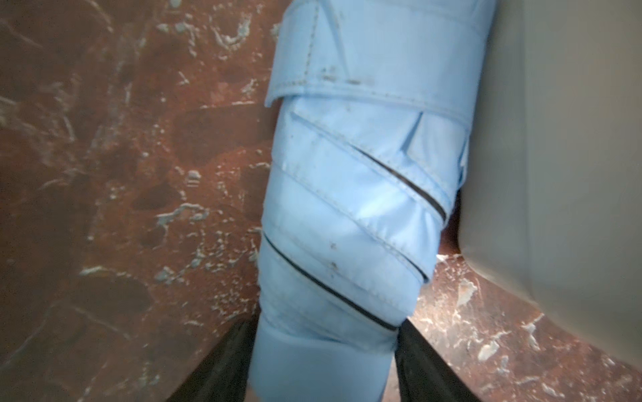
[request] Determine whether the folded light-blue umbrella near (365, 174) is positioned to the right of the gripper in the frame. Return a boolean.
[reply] True
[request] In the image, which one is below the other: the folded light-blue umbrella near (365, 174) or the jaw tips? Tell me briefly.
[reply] In the image, the jaw tips are below the folded light-blue umbrella near (365, 174).
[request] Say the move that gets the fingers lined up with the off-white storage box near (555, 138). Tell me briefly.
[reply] Roughly 6.4 centimeters right and 7.4 centimeters up.
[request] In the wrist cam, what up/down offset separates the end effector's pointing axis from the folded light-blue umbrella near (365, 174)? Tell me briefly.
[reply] Around 6.5 centimeters up, I think.
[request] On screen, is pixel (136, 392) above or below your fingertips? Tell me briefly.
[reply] In the photo, pixel (136, 392) is below the fingertips.
